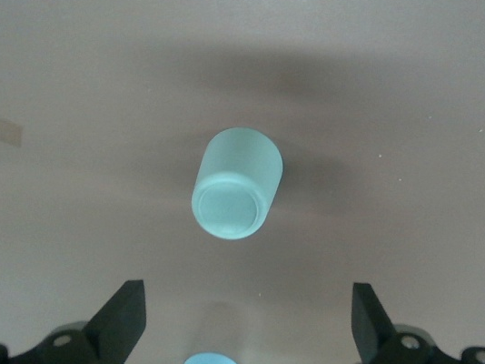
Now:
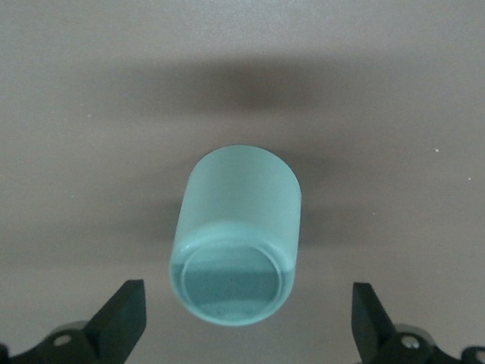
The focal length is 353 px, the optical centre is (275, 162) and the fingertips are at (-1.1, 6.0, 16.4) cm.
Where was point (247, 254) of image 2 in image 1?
[241, 195]
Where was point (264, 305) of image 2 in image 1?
[246, 228]
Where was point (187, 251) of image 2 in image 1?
[205, 187]
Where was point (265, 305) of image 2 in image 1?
[247, 228]
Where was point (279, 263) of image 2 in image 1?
[258, 203]
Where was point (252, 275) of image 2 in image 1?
[242, 208]
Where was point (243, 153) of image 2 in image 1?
[249, 134]
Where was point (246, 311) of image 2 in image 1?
[234, 230]
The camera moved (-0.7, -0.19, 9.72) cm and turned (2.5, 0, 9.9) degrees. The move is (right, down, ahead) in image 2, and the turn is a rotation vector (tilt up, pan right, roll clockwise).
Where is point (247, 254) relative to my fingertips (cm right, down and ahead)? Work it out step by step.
Match in image 1: (241, 195)
Lens distortion: small
With the camera's turn undone = (241, 195) rotated by (-2.5, 0, -9.9) degrees = (248, 216)
Shift in y = 216 - 254 = -38 px
Pixels from centre = 216 - 162 = 54 px
Depth = (focal length * move down - pixels from centre * move ahead) / shift = (353 * (-0.19) - 54 * 9.72) / (-38) = (-67.07 - 524.88) / (-38) = -591.95 / (-38) = 15.6 cm
Right of the camera = (x - centre x) * depth / focal length = (247 - 275) * 15.6 / 353 = -1.2 cm
Down from the camera = (y - centre y) * depth / focal length = (254 - 162) * 15.6 / 353 = 4.1 cm
From the fingertips = (right, down, depth) - fingertips = (-1.2, 4.1, 15.6) - (-1.1, 6.0, 16.4) = (-0.1, -1.9, -0.8) cm
Between the fingers? no
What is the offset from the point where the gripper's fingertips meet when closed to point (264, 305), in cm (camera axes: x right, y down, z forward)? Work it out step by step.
Match in image 1: (246, 228)
Lens distortion: small
With the camera's turn undone = (246, 228) rotated by (-2.5, 0, -9.9) degrees = (259, 248)
Shift in y = 248 - 305 = -57 px
Pixels from centre = 248 - 162 = 86 px
Depth = (focal length * move down - pixels from centre * move ahead) / shift = (353 * (-0.19) - 86 * 9.72) / (-57) = (-67.07 - 835.92) / (-57) = -902.99 / (-57) = 15.8 cm
Right of the camera = (x - centre x) * depth / focal length = (264 - 275) * 15.8 / 353 = -0.5 cm
Down from the camera = (y - centre y) * depth / focal length = (305 - 162) * 15.8 / 353 = 6.4 cm
From the fingertips = (right, down, depth) - fingertips = (-0.5, 6.4, 15.8) - (-1.1, 6.0, 16.4) = (0.6, 0.4, -0.6) cm
Between the fingers? yes
